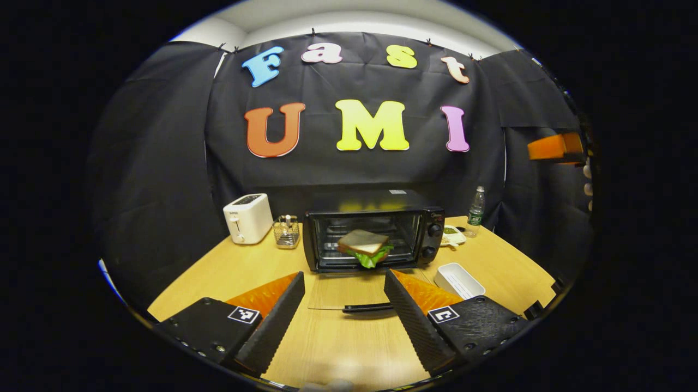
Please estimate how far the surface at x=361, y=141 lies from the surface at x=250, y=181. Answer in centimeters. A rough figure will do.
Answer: Best guess: 54 centimeters.
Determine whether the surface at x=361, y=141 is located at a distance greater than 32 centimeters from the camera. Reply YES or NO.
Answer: YES
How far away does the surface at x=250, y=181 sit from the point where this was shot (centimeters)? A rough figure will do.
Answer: 71 centimeters, roughly.
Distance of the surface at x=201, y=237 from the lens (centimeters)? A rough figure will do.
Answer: The surface at x=201, y=237 sits about 61 centimeters away.
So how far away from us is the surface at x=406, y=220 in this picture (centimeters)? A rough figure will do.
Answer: Its depth is about 44 centimeters.
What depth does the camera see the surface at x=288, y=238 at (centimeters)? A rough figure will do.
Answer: It's roughly 52 centimeters from the lens.
